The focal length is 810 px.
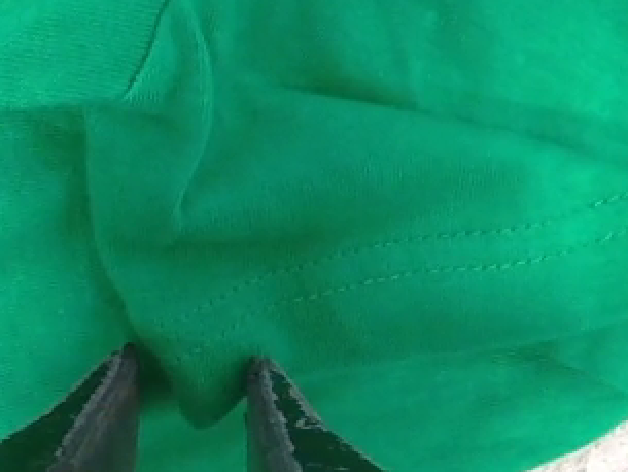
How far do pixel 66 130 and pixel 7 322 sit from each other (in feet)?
0.12

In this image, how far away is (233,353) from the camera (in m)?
0.14

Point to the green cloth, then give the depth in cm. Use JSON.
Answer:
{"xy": [392, 190], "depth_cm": 14.7}

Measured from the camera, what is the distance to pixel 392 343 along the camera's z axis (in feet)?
0.52

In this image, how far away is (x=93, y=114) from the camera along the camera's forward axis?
0.12 meters

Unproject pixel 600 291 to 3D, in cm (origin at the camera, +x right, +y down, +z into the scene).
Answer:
(5.7, 1.1, 16.9)

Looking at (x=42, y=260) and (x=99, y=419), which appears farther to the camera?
(x=42, y=260)

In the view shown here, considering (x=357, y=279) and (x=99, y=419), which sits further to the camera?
(x=357, y=279)

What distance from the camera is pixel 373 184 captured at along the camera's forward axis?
0.15m

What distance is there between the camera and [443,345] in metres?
0.16

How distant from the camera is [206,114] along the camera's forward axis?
0.13 metres

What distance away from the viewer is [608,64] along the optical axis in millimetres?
165

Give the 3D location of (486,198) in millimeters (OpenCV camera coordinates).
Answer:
(32, -7, 154)

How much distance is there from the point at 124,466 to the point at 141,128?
54mm

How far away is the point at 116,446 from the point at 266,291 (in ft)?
0.14

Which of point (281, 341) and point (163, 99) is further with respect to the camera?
point (281, 341)

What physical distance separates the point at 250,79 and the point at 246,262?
32 millimetres

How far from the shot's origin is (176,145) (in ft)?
0.43
